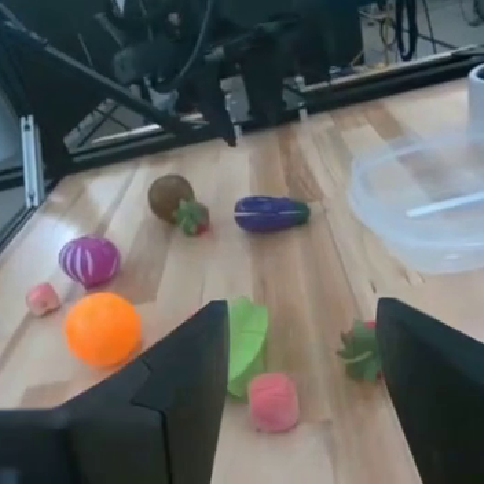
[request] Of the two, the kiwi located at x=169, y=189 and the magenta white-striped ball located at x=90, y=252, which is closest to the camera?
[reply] magenta white-striped ball
